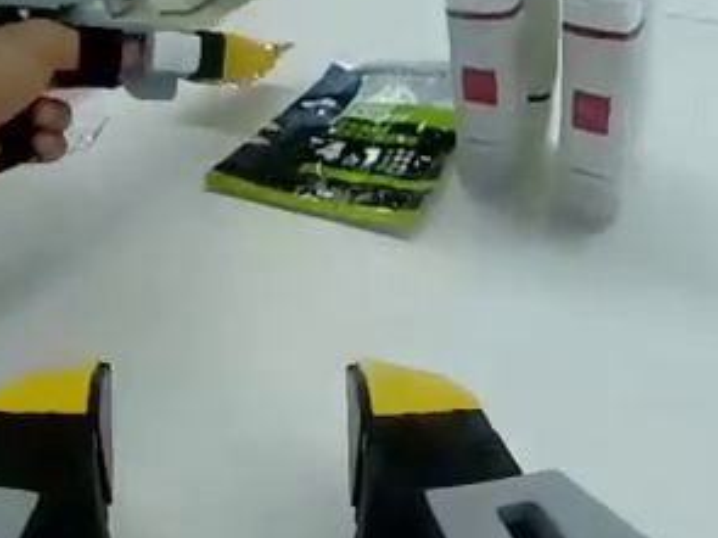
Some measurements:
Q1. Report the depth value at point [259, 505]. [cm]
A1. 14.3

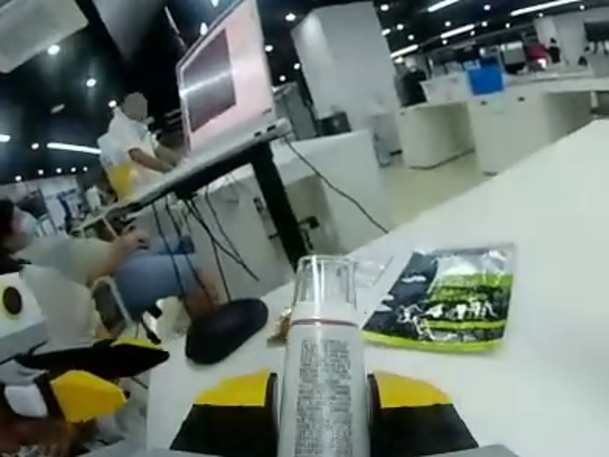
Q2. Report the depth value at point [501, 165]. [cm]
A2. 237.1

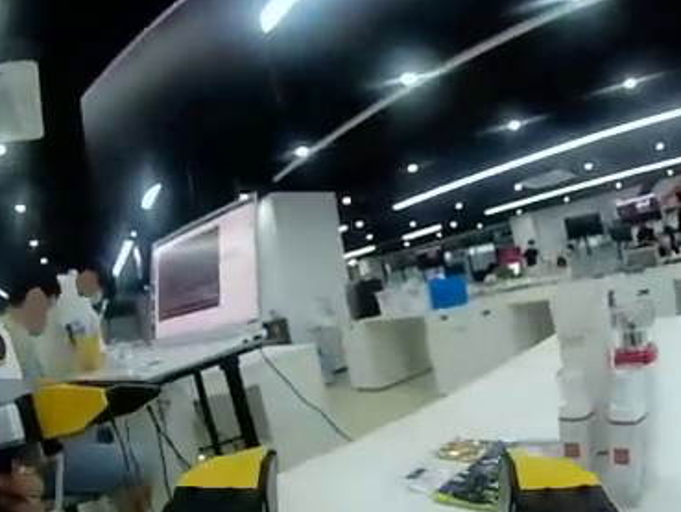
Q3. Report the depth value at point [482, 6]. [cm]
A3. 219.7

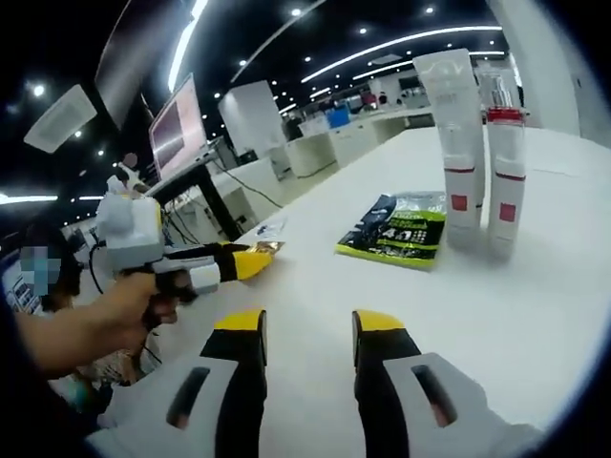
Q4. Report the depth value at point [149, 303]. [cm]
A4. 14.8

